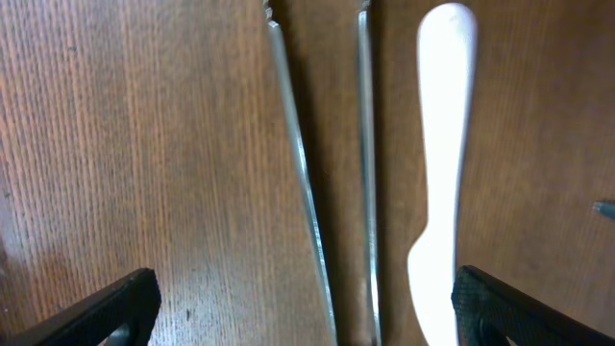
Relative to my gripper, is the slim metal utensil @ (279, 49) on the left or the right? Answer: left
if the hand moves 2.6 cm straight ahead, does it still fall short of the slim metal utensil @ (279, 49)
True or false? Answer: true
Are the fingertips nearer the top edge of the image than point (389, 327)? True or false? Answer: true
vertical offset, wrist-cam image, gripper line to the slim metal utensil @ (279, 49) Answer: 6.2 cm up
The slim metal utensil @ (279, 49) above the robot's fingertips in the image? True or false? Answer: true
